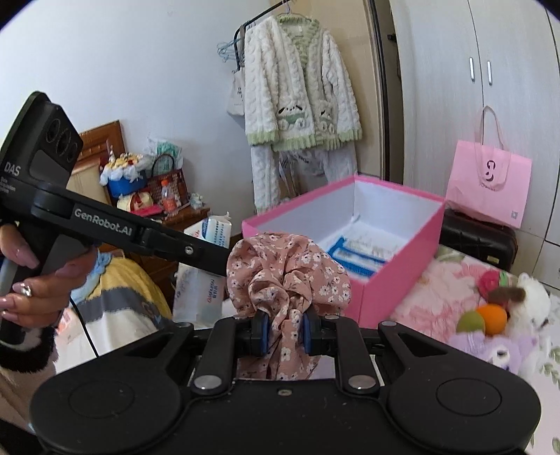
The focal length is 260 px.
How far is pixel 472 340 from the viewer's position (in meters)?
0.219

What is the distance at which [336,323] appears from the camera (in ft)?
0.320

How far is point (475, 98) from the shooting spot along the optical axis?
0.638 meters

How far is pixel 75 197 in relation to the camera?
95 mm

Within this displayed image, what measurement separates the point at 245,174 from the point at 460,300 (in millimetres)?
1521

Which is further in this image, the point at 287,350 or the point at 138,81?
the point at 138,81

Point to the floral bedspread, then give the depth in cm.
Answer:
(437, 298), 33.5 cm

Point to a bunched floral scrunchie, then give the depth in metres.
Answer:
(287, 272), 0.135 metres

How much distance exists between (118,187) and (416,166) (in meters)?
1.341

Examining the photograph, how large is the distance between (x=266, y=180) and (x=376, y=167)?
0.572m

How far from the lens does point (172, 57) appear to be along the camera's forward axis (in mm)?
1047

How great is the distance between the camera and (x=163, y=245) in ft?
0.418

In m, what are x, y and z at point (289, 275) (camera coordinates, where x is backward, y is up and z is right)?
(-0.131, -0.014, 0.003)

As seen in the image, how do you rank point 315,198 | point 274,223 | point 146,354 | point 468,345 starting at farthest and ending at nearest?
1. point 315,198
2. point 274,223
3. point 468,345
4. point 146,354

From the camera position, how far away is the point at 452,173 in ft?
2.505

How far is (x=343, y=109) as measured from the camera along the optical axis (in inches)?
40.87

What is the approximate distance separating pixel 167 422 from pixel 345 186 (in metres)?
0.500

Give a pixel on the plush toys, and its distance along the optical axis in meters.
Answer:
[496, 315], 0.243 meters

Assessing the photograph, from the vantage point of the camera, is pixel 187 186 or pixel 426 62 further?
pixel 187 186

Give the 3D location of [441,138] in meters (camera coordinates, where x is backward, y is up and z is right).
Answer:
(-0.821, 0.431, 0.620)
